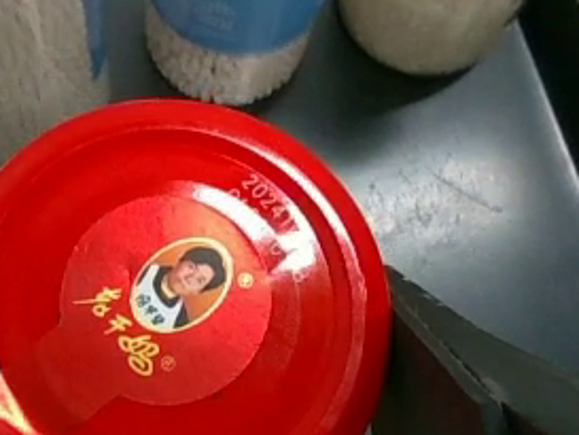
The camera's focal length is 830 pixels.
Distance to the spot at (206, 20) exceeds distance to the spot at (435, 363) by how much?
around 5 inches
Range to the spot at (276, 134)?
around 5 inches
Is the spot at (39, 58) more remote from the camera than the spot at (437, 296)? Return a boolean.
false
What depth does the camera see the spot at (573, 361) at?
around 11 inches
